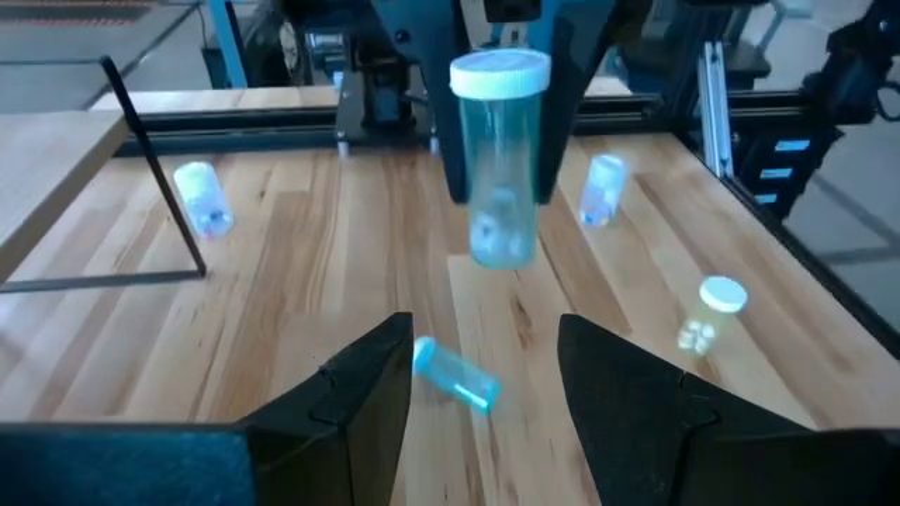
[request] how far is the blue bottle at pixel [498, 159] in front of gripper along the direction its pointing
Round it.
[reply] Approx. 5 centimeters.
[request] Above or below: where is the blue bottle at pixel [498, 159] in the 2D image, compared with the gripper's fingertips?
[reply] Above.
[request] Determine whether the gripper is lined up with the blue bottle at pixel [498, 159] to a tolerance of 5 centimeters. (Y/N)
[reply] Y
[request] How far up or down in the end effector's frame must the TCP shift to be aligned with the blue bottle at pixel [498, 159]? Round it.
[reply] Up: 4 centimeters.
